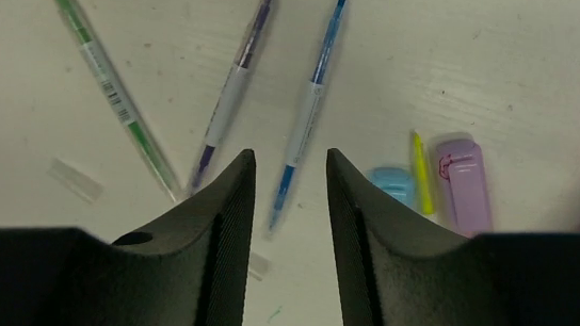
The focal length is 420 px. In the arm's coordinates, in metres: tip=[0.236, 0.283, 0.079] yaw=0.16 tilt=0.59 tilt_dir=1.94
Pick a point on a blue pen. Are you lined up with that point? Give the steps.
Blue pen: at (302, 131)
Where the gripper would land: (312, 95)
Gap right in the image ≈ -0.005 m
Gap up in the image ≈ -0.021 m
Image right, in the arm's axes = (cos(yaw), sin(yaw)) = (cos(0.16), sin(0.16)) = (0.987, 0.159)
Image up, in the arm's axes = (-sin(yaw), cos(yaw)) = (-0.159, 0.987)
Move = gap right × image right + gap up × image up = -0.005 × (0.987, 0.159) + (-0.021) × (-0.159, 0.987) = (-0.002, -0.022) m
Target = tip + move = (0.236, 0.283) + (-0.002, -0.022) = (0.234, 0.261) m
Length of the move = √((-0.002)² + (-0.022)²) = 0.022 m
Lined up (within 0.02 m)? 0.022 ≥ 0.02, so no
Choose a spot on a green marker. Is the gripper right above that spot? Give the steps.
Green marker: at (93, 52)
Where the gripper would land: (312, 95)
Gap right in the image ≈ -0.116 m
Gap up in the image ≈ 0.021 m
Image right, in the arm's axes = (cos(yaw), sin(yaw)) = (cos(0.16), sin(0.16)) = (0.987, 0.159)
Image up, in the arm's axes = (-sin(yaw), cos(yaw)) = (-0.159, 0.987)
Move = gap right × image right + gap up × image up = -0.116 × (0.987, 0.159) + 0.021 × (-0.159, 0.987) = (-0.118, 0.002) m
Target = tip + move = (0.236, 0.283) + (-0.118, 0.002) = (0.118, 0.285) m
Length of the move = √((-0.118)² + 0.002²) = 0.118 m
Lined up (within 0.02 m)? 0.118 ≥ 0.02, so no
